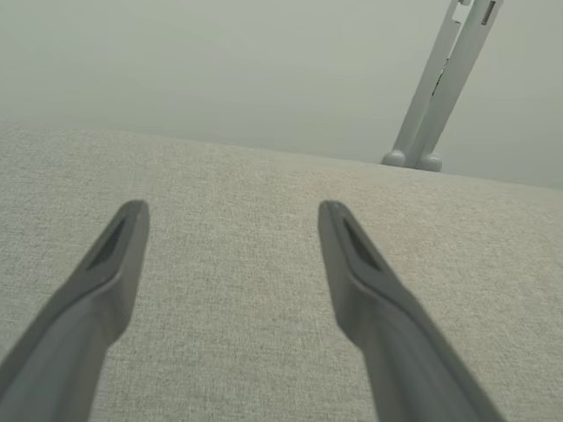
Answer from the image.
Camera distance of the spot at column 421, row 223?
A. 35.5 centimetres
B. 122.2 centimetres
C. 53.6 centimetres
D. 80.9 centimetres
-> A.
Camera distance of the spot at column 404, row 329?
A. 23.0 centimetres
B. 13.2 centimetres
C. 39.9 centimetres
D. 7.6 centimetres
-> D.
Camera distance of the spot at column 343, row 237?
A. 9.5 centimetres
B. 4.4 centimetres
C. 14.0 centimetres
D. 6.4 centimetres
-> A.
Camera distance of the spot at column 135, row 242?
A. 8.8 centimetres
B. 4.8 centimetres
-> A.
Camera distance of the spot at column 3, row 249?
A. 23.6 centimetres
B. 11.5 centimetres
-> A.
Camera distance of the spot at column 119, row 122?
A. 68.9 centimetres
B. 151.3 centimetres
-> A.
